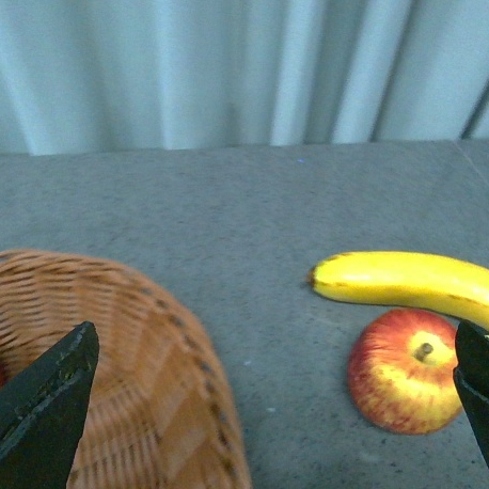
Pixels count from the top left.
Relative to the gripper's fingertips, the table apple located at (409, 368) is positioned 90 mm to the right, 111 mm down and 91 mm forward.
